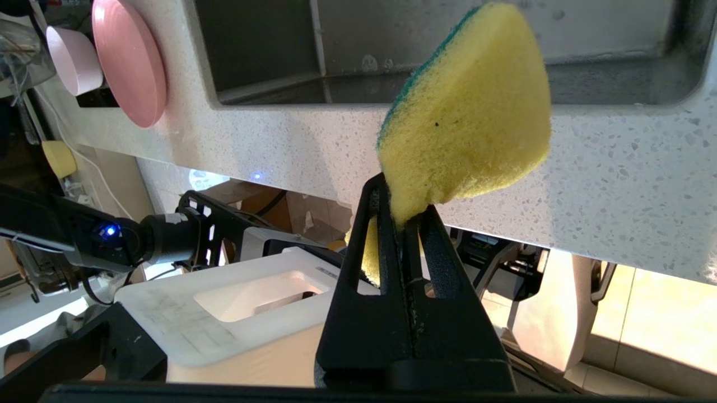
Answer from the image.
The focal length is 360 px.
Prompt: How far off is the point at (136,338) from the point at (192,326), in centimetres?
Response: roughly 4 centimetres

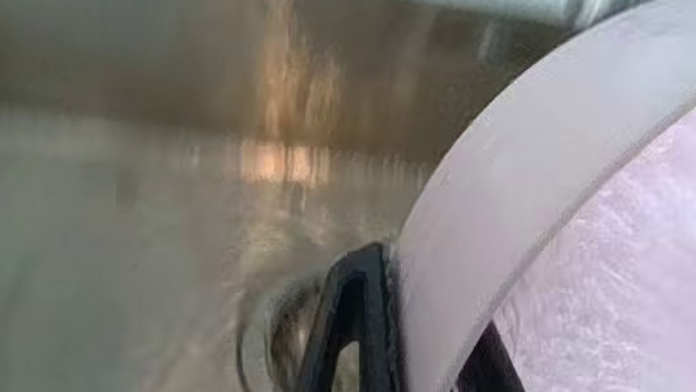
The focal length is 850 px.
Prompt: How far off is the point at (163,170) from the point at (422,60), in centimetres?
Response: roughly 17 centimetres

